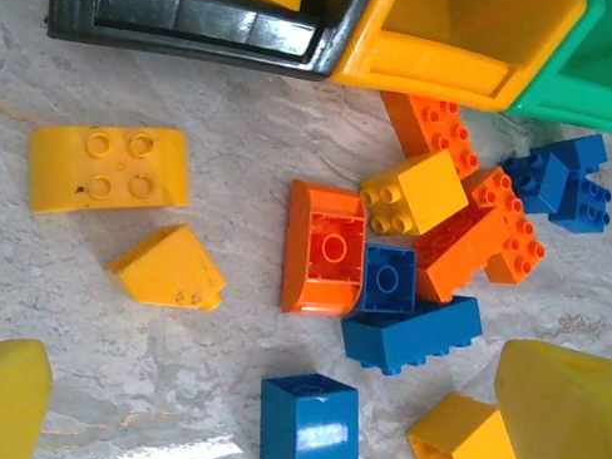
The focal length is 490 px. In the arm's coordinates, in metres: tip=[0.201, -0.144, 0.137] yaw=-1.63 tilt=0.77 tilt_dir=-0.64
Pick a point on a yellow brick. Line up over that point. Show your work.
Yellow brick: at (168, 270)
Where the gripper would land: (130, 314)
Offset right in the picture ≈ 0.006 m
Offset up in the picture ≈ 0.017 m
Picture right, in the arm's axes = (cos(yaw), sin(yaw)) = (cos(-1.63), sin(-1.63)) = (-0.059, -0.998)
Picture up, in the arm's axes = (-sin(yaw), cos(yaw)) = (0.998, -0.059)
Move = offset right * picture right + offset up * picture up = 0.006 * (-0.059, -0.998) + 0.017 * (0.998, -0.059) = (0.017, -0.007) m
New position = tip + move = (0.201, -0.144) + (0.017, -0.007) = (0.218, -0.151) m
Length of the move = sqrt(0.017^2 + (-0.007)^2) = 0.018 m
Lined up before moving (within 0.02 m)? 0.018 < 0.02, so yes
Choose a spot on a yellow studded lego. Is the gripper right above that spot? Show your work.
Yellow studded lego: at (85, 166)
Where the gripper would land: (130, 314)
Offset right in the picture ≈ -0.024 m
Offset up in the picture ≈ 0.056 m
Picture right, in the arm's axes = (cos(yaw), sin(yaw)) = (cos(-1.63), sin(-1.63)) = (-0.059, -0.998)
Picture up, in the arm's axes = (-sin(yaw), cos(yaw)) = (0.998, -0.059)
Move = offset right * picture right + offset up * picture up = -0.024 * (-0.059, -0.998) + 0.056 * (0.998, -0.059) = (0.057, 0.021) m
New position = tip + move = (0.201, -0.144) + (0.057, 0.021) = (0.258, -0.123) m
Length of the move = sqrt(0.057^2 + 0.021^2) = 0.061 m
Lined up (within 0.02 m)? 0.061 >= 0.02, so no
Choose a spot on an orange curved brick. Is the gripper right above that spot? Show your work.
Orange curved brick: at (325, 251)
Where the gripper would land: (130, 314)
Offset right in the picture ≈ 0.085 m
Offset up in the picture ≈ 0.026 m
Picture right, in the arm's axes = (cos(yaw), sin(yaw)) = (cos(-1.63), sin(-1.63)) = (-0.059, -0.998)
Picture up, in the arm's axes = (-sin(yaw), cos(yaw)) = (0.998, -0.059)
Move = offset right * picture right + offset up * picture up = 0.085 * (-0.059, -0.998) + 0.026 * (0.998, -0.059) = (0.021, -0.086) m
New position = tip + move = (0.201, -0.144) + (0.021, -0.086) = (0.222, -0.230) m
Length of the move = sqrt(0.021^2 + (-0.086)^2) = 0.089 m
Lined up (within 0.02 m)? 0.089 >= 0.02, so no
